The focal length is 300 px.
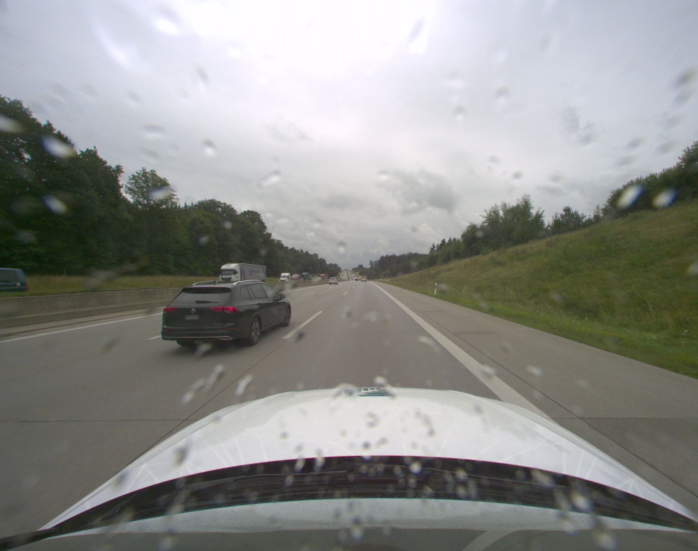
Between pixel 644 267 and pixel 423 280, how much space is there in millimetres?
36933

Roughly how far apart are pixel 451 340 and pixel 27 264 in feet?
189

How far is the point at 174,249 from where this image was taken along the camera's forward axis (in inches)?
2968

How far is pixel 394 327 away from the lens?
896 centimetres

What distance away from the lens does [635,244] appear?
15.3 m

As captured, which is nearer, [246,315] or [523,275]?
[246,315]

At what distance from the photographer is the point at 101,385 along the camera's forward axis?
4.39 metres

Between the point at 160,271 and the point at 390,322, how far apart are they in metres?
76.8

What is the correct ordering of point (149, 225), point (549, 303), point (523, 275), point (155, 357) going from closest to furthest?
point (155, 357) → point (549, 303) → point (523, 275) → point (149, 225)

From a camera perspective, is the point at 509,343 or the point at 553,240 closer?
the point at 509,343

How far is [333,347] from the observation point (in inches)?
256

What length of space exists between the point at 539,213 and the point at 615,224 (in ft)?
106

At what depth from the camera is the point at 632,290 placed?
10821 millimetres

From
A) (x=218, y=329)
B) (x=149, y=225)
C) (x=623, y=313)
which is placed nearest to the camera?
(x=218, y=329)

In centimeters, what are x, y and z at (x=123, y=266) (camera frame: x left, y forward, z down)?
(4315, 5994, -169)

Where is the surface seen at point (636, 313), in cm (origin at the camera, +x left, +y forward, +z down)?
(-939, 922, 124)

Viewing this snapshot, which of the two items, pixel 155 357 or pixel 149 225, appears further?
pixel 149 225

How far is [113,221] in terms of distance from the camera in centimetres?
5626

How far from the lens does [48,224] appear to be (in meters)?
43.2

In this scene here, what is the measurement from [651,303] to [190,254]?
288 ft

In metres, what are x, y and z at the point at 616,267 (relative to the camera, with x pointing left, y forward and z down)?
(-13.39, 14.18, -0.41)

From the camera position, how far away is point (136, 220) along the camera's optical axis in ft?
213

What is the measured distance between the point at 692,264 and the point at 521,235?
133ft
